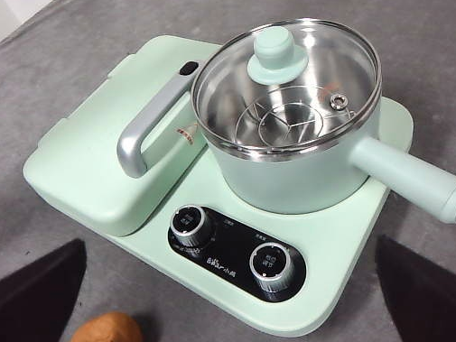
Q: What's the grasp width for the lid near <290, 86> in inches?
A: 4.1 inches.
